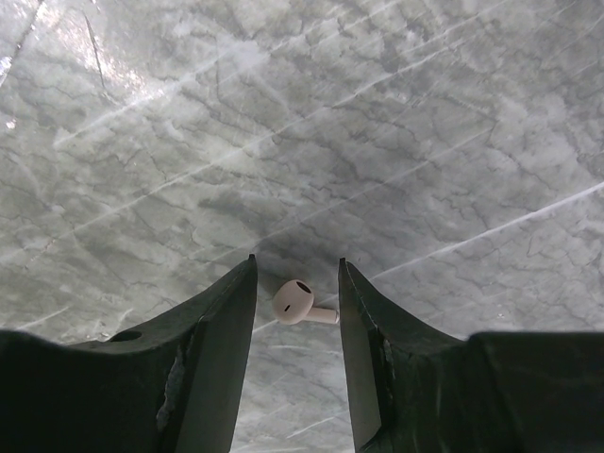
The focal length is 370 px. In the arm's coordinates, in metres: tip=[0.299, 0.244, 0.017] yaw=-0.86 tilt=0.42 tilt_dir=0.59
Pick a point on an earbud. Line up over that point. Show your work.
Earbud: pixel (293, 302)
Spot straight below the gripper: (295, 263)
Error right in the picture ~ -0.001 m
Error up in the picture ~ -0.015 m
Picture right, in the arm's axes = (cos(yaw), sin(yaw)) = (cos(-0.86), sin(-0.86)) = (0.652, -0.758)
Picture up, in the arm's axes = (-sin(yaw), cos(yaw)) = (0.758, 0.652)
Move = error right * picture right + error up * picture up = -0.001 * (0.652, -0.758) + (-0.015) * (0.758, 0.652) = (-0.012, -0.009) m
Target = tip + move = (0.299, 0.244) + (-0.012, -0.009) = (0.287, 0.235) m
Length of the move = sqrt((-0.012)**2 + (-0.009)**2) = 0.015 m
Lined up before the move (within 0.02 m)? 0.015 < 0.02, so yes
